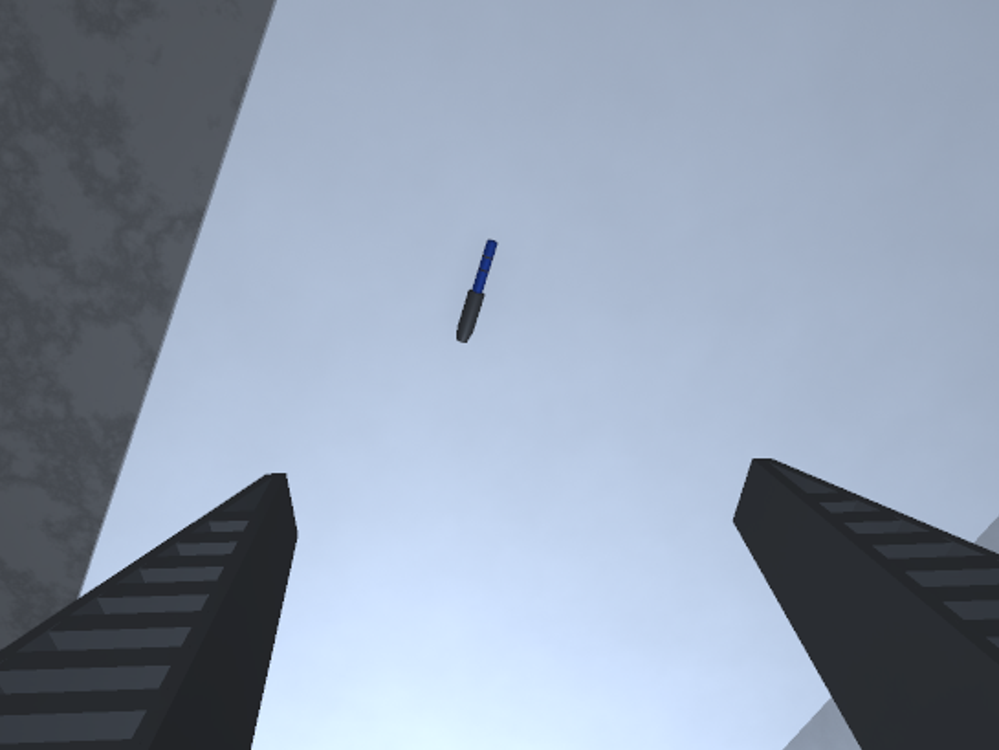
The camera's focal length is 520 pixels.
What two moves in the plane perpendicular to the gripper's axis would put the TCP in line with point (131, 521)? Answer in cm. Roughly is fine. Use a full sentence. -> Getting the TCP in line with point (131, 521) takes 21 centimetres to the left and 19 centimetres down.
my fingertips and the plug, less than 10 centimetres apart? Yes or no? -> no
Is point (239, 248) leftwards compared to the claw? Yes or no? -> yes
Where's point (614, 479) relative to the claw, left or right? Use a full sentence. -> With respect to the fingers, point (614, 479) is located on the right.
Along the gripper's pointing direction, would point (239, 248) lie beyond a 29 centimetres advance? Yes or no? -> no
